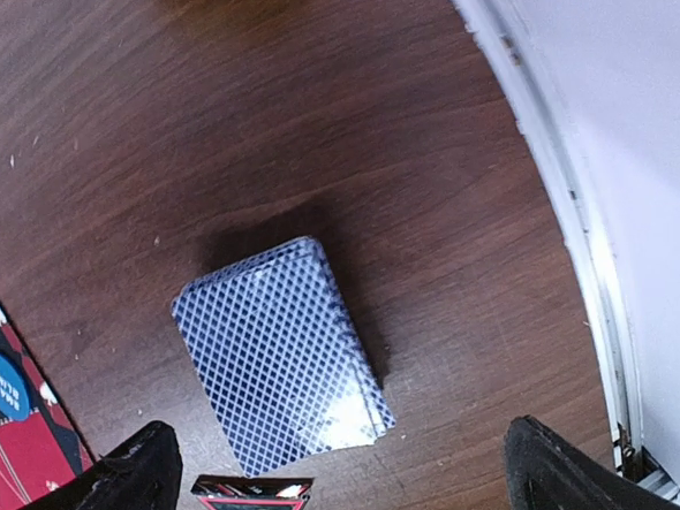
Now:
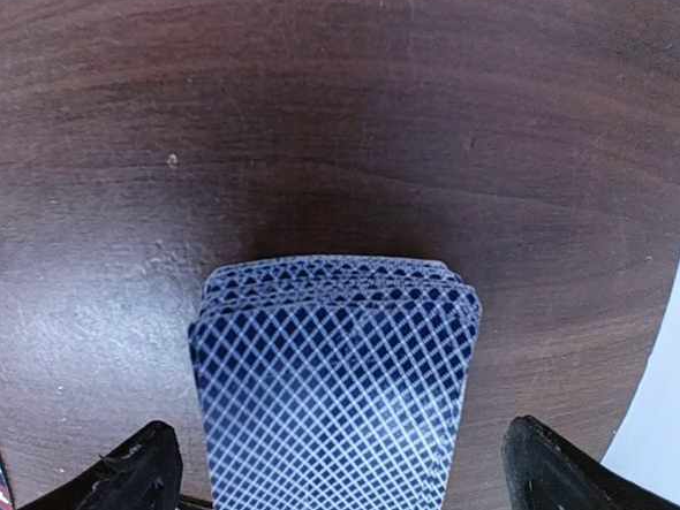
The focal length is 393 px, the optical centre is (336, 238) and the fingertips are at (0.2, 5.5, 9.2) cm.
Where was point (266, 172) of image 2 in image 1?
[201, 228]
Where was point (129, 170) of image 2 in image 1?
[139, 256]
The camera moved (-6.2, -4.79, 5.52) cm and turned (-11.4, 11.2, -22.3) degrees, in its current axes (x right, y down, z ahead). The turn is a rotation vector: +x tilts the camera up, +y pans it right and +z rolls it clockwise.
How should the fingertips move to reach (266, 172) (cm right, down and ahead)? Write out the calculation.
Same point in image 1: (201, 228)
Lens distortion: small
With the camera's turn undone = (201, 228) rotated by (11.4, -11.2, 22.3) degrees = (134, 71)
Disparity in x = 134 − 266 = -132 px
Pixels from centre = 134 − 336 = -202 px
Depth = (focal length × move right − pixels from centre × move ahead) / disparity = (393 × (-6.2) − (-202) × 5.52) / (-132) = (-2436.6 − (-1115.04)) / (-132) = -1321.56 / (-132) = 10.0 cm
Right of the camera = (x − centre x) × depth / focal length = (266 − 336) × 10.0 / 393 = -1.8 cm
Down from the camera = (y − centre y) × depth / focal length = (172 − 238) × 10.0 / 393 = -1.7 cm
Offset = (right, down, depth) − fingertips = (-1.8, -1.7, 10.0) − (0.2, 5.5, 9.2) = (-2.0, -7.2, 0.8) cm
Would the fingertips close on that exact spot? no
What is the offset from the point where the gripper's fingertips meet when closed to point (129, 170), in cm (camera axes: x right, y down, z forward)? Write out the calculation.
Same point in image 1: (139, 256)
Lens distortion: large, but it has little effect on this depth
With the camera's turn undone = (139, 256) rotated by (11.4, -11.2, 22.3) degrees = (50, 70)
Disparity in y = 70 − 170 = -100 px
Pixels from centre = 70 − 238 = -168 px
Depth = (focal length × move down − pixels from centre × move ahead) / disparity = (393 × (-4.79) − (-168) × 5.52) / (-100) = (-1882.47 − (-927.36)) / (-100) = -955.11 / (-100) = 9.6 cm
Right of the camera ≈ -5.6 cm
Down from the camera ≈ -1.8 cm
Offset = (right, down, depth) − fingertips = (-5.6, -1.8, 9.6) − (0.2, 5.5, 9.2) = (-5.8, -7.3, 0.4) cm
Would the fingertips close on that exact spot? no
